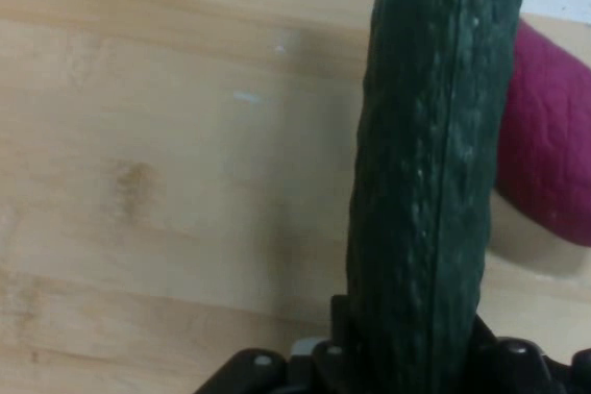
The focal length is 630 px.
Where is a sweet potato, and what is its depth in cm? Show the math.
Position in the image: (571, 159)
Edge pixels: (564, 51), (564, 239)
Size in pixels = 239 − 51 = 188 px
Actual size ≈ 6.1 cm
Depth = focal length × actual size ÷ size in pixels = 630 × 6.1 ÷ 188 = 20.4 cm
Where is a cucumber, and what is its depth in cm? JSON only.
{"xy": [431, 191], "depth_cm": 13.3}
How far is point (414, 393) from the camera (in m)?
0.136
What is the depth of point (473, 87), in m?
0.132
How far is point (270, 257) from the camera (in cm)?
22.5
